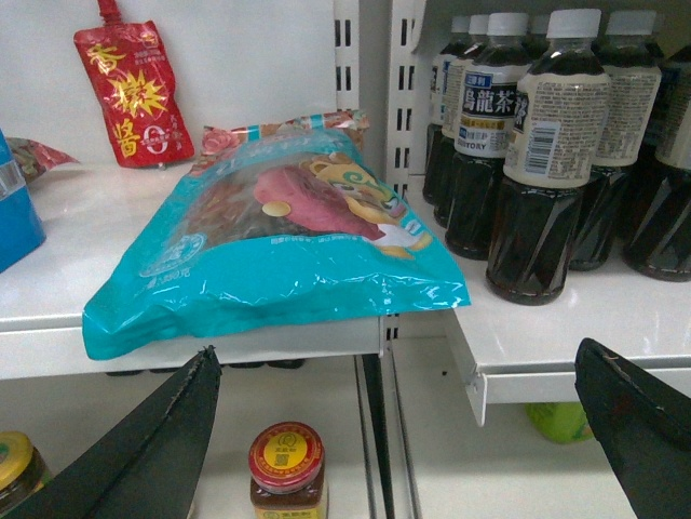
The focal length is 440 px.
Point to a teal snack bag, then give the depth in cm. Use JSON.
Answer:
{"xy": [282, 250], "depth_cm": 25.5}

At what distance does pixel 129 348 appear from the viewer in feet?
0.794

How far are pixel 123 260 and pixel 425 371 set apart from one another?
48.0cm

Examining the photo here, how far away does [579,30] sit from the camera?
27.6 cm

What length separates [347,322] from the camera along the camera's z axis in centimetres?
25.3

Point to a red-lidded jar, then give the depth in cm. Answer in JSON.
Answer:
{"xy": [286, 471], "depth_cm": 39.9}

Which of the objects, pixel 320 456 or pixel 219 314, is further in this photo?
pixel 320 456

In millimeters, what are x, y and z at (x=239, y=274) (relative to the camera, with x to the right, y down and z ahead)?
(-65, 1, 243)

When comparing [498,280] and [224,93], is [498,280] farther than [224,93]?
No

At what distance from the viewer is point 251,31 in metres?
0.484

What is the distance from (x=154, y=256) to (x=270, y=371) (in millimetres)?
423

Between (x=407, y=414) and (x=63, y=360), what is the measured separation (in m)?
0.430

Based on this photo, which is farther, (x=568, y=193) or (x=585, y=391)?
(x=568, y=193)

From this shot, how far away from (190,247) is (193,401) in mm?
210

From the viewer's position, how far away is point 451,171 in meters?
0.442

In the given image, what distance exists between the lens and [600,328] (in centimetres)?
33.0

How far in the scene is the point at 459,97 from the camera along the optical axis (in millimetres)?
409

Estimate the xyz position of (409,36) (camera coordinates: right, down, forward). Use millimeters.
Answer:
(63, -275, 504)

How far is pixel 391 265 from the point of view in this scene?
251 millimetres
